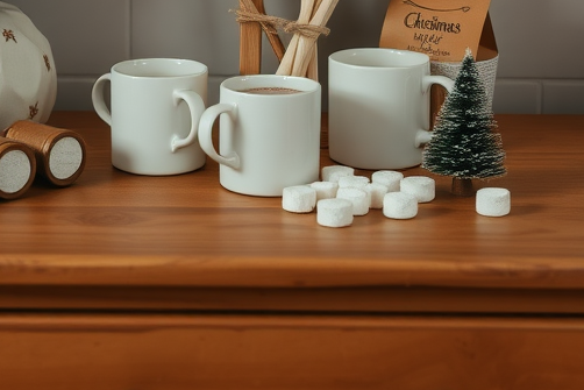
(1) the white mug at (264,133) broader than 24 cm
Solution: no
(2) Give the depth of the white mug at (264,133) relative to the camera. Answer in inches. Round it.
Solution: 43
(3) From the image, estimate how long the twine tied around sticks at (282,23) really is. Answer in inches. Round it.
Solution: 4
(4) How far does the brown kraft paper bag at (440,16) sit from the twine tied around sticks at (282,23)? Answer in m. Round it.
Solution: 0.15
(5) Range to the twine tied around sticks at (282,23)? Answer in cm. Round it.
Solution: 122
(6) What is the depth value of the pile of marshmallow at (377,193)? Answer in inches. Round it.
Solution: 42
